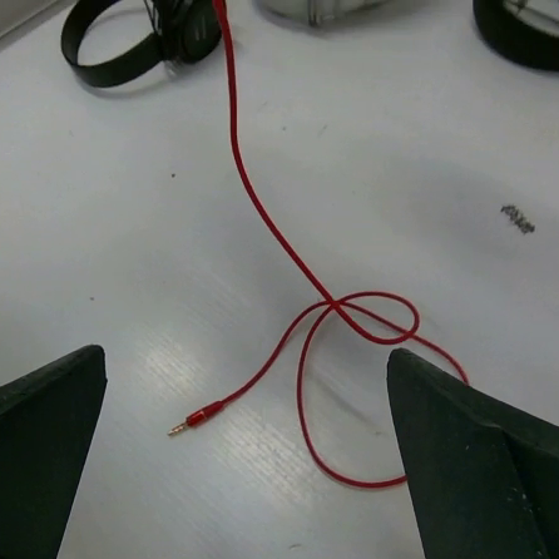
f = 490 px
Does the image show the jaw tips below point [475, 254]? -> yes
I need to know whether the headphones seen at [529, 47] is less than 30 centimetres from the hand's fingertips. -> no
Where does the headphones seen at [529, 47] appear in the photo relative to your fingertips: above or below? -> above
